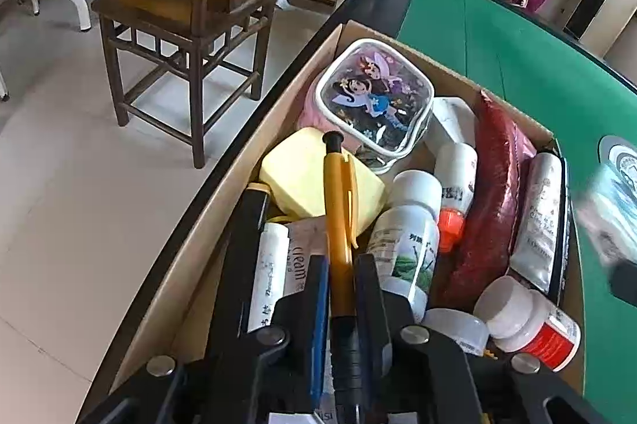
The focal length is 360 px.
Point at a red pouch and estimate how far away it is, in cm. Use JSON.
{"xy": [489, 200], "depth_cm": 19.7}
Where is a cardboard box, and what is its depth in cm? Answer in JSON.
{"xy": [205, 246], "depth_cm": 14.2}
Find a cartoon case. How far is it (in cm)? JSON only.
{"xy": [373, 98], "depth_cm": 21.6}
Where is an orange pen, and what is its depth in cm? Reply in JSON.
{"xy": [338, 222], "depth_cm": 13.1}
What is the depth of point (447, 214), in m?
0.19
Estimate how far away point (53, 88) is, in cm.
110.3
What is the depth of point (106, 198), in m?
0.93
